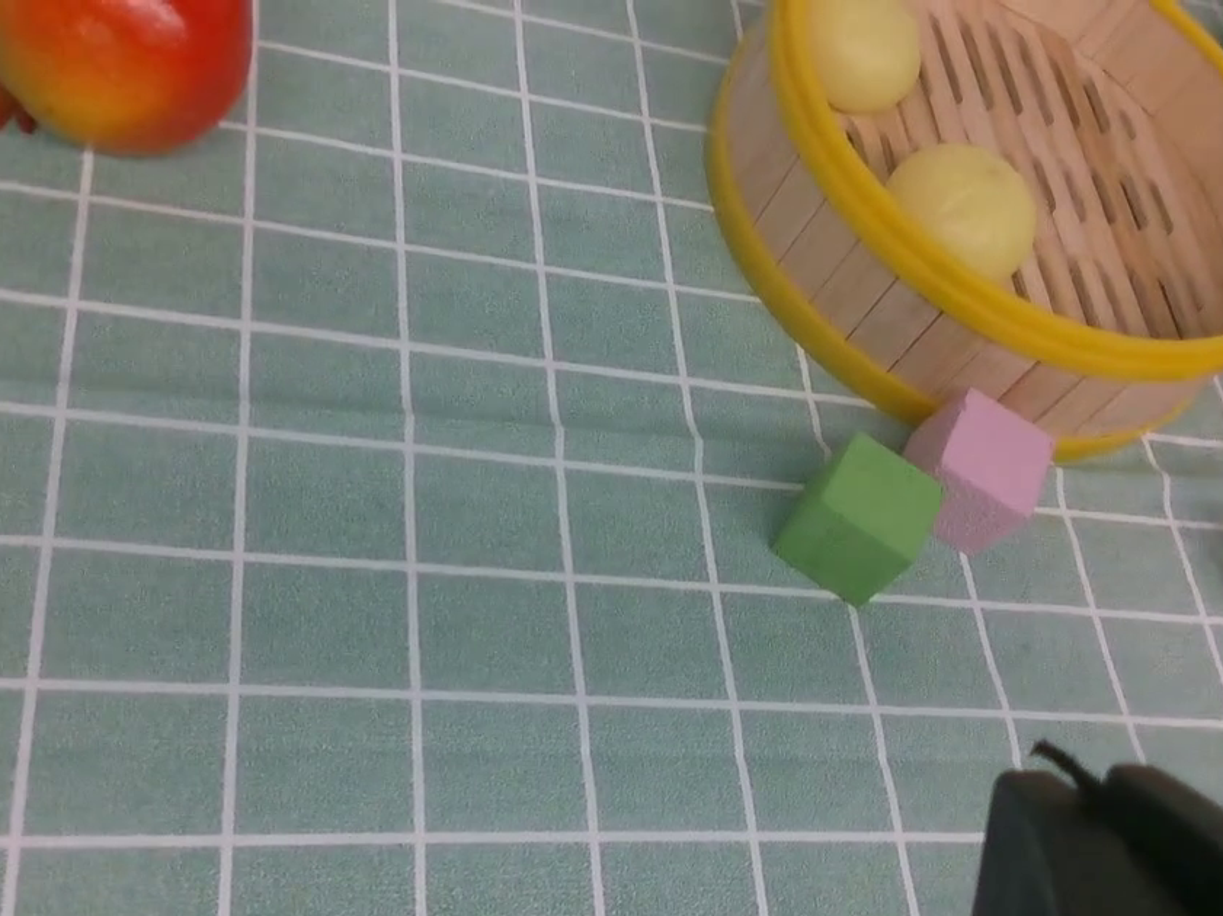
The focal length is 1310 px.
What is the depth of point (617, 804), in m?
0.37
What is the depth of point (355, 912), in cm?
33.3
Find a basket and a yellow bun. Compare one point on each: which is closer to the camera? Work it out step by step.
Basket: at (1087, 85), depth ~ 57.2 cm
Yellow bun: at (957, 186), depth ~ 45.2 cm
Compare the depths: 45.2 < 57.2
Answer: yellow bun
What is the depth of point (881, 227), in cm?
43.5
